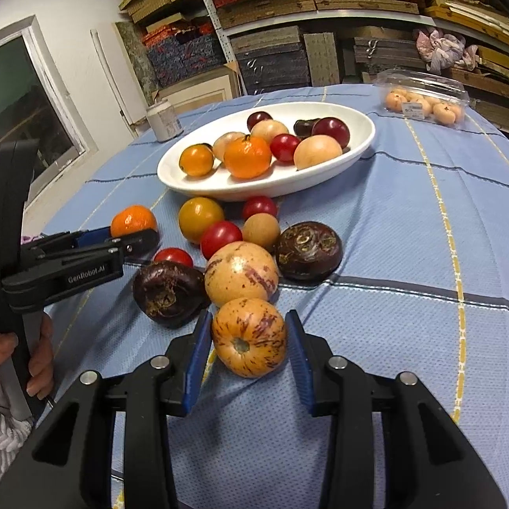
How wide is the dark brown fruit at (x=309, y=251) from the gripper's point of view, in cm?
4.2 centimetres or so.
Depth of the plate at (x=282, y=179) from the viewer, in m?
Somewhere near 0.165 metres.
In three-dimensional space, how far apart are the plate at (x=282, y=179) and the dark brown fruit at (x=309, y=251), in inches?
It comes to 2.3 inches.
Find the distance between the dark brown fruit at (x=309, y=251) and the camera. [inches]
5.5 inches.
